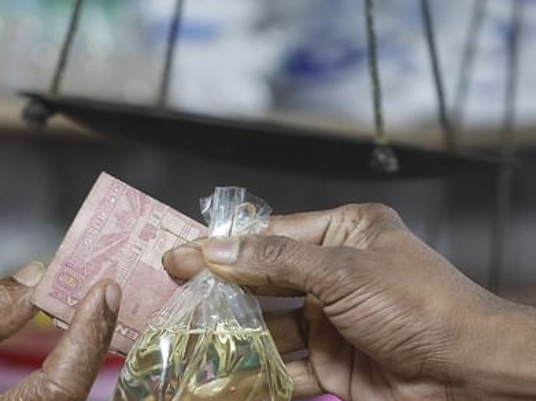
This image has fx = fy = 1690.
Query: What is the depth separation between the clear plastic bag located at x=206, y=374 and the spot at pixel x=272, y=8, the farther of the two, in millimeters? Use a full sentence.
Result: The depth of the spot at pixel x=272, y=8 exceeds that of the clear plastic bag located at x=206, y=374 by 807 mm.
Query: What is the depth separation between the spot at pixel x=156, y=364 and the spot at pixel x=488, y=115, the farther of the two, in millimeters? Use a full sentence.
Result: The depth of the spot at pixel x=488, y=115 exceeds that of the spot at pixel x=156, y=364 by 785 mm.
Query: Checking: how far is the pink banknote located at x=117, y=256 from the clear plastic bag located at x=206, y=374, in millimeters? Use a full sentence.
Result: The estimated distance from the clear plastic bag located at x=206, y=374 to the pink banknote located at x=117, y=256 is 59 mm.
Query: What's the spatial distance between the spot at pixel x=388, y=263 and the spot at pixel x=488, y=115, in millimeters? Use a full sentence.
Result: The vector from the spot at pixel x=388, y=263 to the spot at pixel x=488, y=115 has a length of 822 mm.
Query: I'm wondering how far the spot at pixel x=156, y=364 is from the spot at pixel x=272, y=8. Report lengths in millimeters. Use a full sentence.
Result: distance from the spot at pixel x=272, y=8 to the spot at pixel x=156, y=364 is roughly 868 mm
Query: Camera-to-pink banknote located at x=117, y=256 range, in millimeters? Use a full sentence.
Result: From the lens, the pink banknote located at x=117, y=256 is about 673 mm away.
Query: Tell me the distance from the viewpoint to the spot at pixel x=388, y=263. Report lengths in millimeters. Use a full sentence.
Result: In camera coordinates, the spot at pixel x=388, y=263 has a depth of 668 mm.
